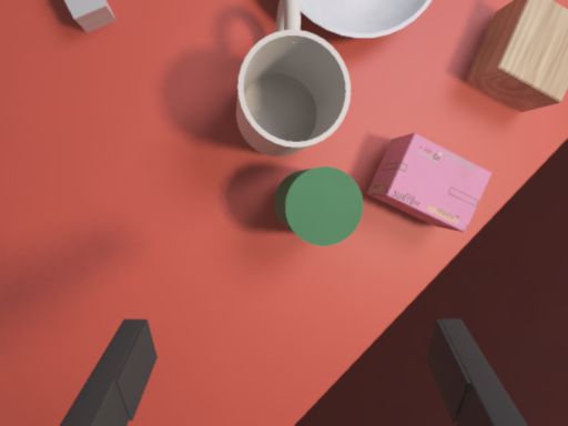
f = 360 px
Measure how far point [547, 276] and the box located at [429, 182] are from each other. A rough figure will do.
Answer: 29 centimeters
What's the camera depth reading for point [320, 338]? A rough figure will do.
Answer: 30 centimeters.
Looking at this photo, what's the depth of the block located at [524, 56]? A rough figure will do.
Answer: Close to 27 centimeters.
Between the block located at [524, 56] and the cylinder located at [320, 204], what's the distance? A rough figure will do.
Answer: Looks like 20 centimeters.
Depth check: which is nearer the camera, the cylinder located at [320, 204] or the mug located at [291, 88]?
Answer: Closer: the cylinder
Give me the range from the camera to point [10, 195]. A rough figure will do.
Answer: 26 centimeters, roughly.
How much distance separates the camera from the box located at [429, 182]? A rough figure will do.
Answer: Maybe 26 centimeters.
